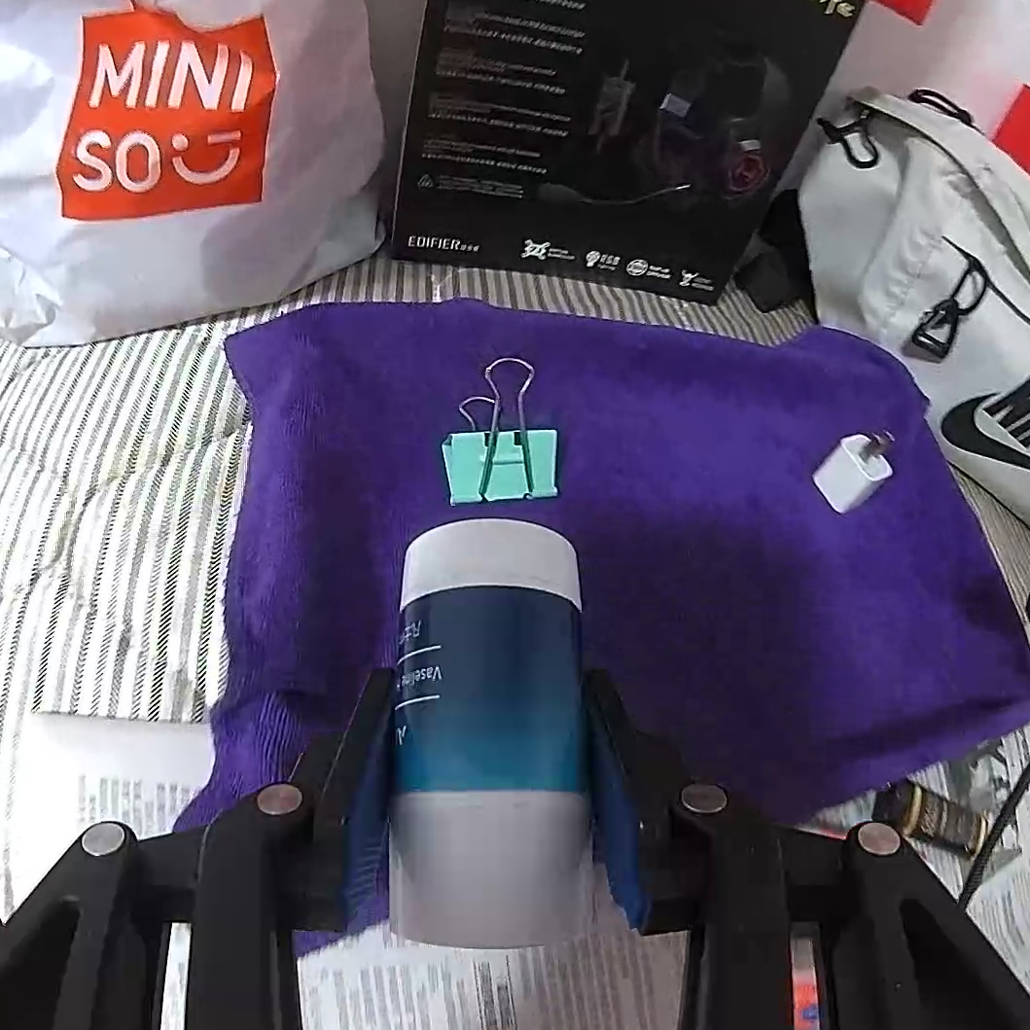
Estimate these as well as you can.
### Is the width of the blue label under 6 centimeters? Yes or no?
yes

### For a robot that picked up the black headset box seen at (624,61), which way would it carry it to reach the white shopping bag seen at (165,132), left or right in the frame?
left

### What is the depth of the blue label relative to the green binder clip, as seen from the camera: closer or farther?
closer

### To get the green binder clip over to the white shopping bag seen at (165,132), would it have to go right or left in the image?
left

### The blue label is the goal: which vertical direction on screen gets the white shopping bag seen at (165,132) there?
down

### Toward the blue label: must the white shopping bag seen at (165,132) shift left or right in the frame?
right

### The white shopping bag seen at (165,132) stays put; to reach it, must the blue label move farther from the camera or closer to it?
farther

